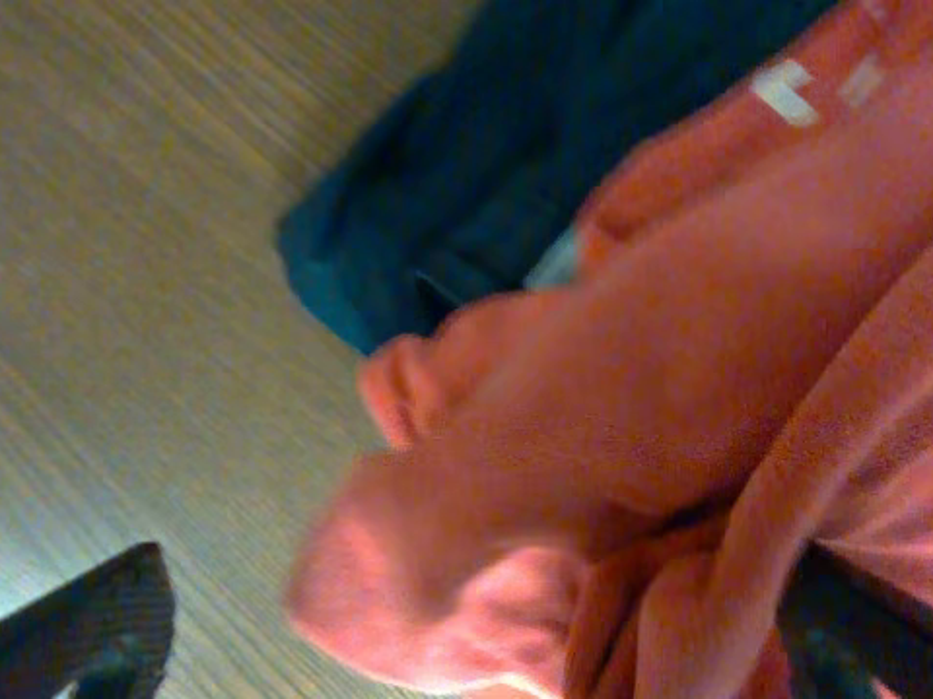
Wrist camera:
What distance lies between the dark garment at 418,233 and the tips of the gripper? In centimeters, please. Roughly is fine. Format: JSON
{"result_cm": 12}
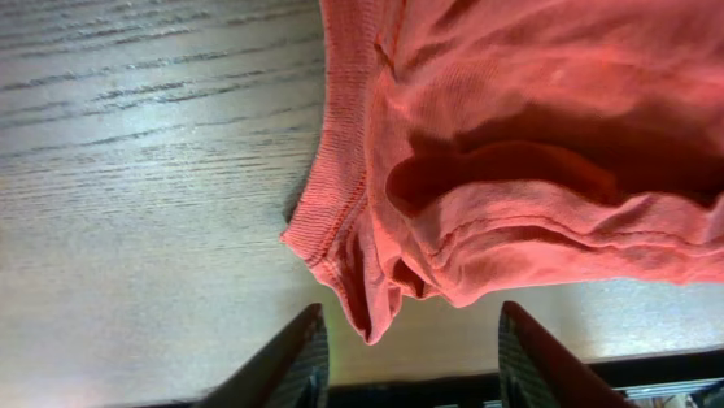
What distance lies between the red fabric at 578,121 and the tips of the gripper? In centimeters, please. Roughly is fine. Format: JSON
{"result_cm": 6}
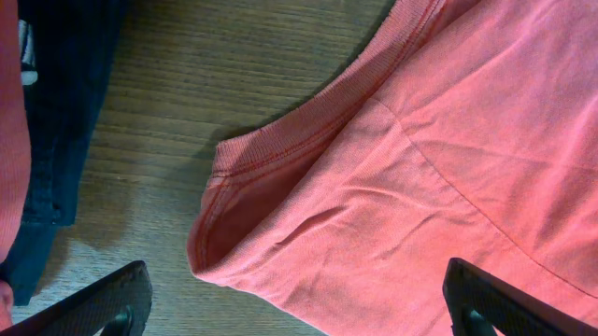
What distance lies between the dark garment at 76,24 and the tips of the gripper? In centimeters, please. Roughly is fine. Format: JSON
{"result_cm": 12}
